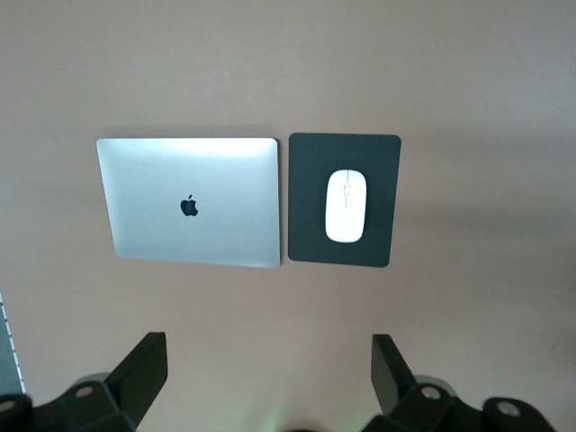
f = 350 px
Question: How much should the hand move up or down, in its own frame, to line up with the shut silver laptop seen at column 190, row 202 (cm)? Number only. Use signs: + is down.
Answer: -5.4

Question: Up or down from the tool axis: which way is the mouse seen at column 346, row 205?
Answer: up

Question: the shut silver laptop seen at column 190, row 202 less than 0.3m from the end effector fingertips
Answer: no

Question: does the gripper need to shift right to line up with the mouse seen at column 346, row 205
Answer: yes

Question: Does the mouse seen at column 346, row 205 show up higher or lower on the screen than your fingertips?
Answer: higher

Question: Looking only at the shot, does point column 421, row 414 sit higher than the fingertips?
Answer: no

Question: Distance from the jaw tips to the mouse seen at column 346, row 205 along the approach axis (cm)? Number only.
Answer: 36.7

